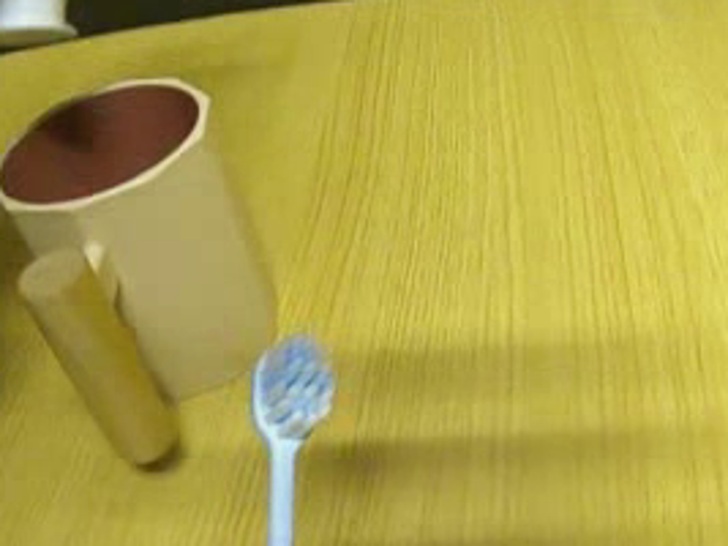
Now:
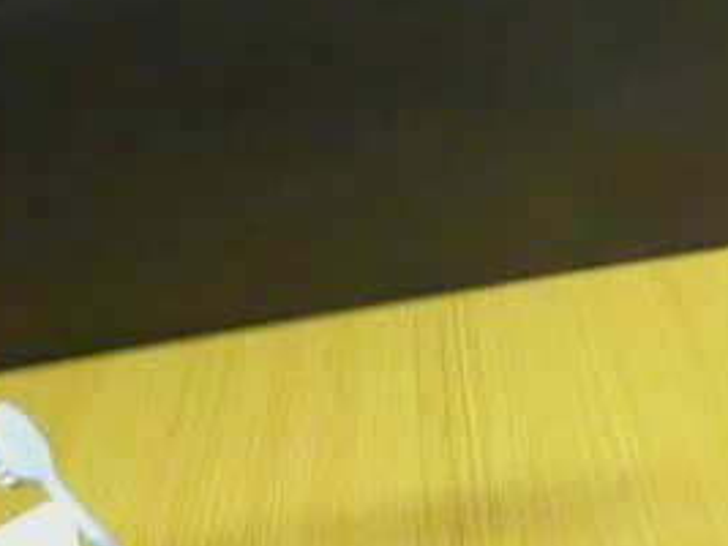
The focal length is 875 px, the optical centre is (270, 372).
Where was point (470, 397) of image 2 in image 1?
[386, 63]
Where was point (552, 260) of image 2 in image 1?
out of view
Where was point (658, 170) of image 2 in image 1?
out of view
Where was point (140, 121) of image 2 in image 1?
out of view
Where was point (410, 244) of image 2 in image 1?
out of view
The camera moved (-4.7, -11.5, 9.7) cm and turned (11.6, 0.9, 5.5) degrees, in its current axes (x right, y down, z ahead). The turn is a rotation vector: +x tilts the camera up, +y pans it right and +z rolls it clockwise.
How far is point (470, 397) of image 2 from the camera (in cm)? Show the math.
In image 1: (386, 63)
Lens distortion: too large to triangulate
Depth by eye ≈ 38.6 cm
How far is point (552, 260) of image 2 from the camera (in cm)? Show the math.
In image 1: out of view, so can't triangulate
Depth by eye ≈ 40.8 cm
